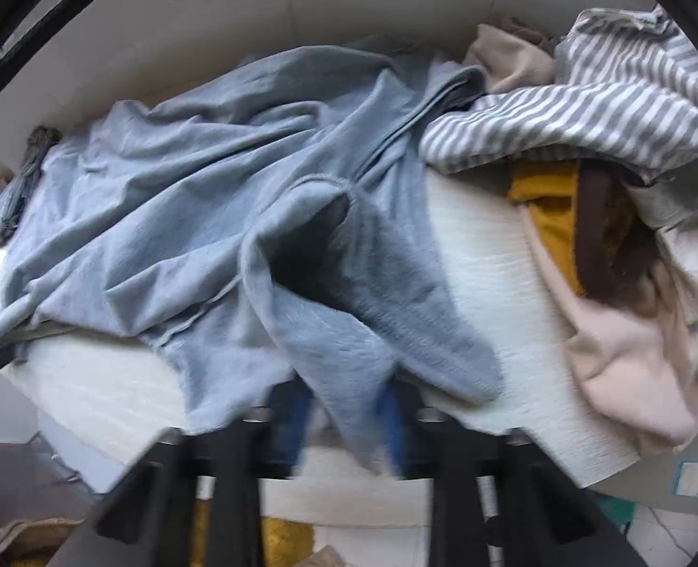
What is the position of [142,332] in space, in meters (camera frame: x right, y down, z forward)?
(-0.135, 0.032, 0.152)

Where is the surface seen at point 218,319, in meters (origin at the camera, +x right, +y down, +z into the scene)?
(-0.075, 0.020, 0.153)

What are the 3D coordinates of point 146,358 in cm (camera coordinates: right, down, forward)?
(-13.5, 5.0, 15.6)

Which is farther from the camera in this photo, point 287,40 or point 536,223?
point 287,40

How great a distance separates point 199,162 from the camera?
0.181 m

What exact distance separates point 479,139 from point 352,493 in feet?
0.727

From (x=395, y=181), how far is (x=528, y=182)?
0.307ft

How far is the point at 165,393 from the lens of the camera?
147mm

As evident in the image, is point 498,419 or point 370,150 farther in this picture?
point 370,150

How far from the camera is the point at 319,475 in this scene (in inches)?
5.11

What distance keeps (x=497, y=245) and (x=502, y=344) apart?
0.213 ft

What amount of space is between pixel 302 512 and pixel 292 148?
0.764ft

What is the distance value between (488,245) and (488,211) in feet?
0.090

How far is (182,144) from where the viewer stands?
0.192 m

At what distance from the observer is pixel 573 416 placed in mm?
132

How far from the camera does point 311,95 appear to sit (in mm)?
211

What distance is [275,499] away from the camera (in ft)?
0.412

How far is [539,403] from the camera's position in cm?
13.8

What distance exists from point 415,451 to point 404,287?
0.289ft

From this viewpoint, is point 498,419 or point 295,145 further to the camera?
point 295,145

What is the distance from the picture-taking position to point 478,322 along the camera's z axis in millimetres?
157
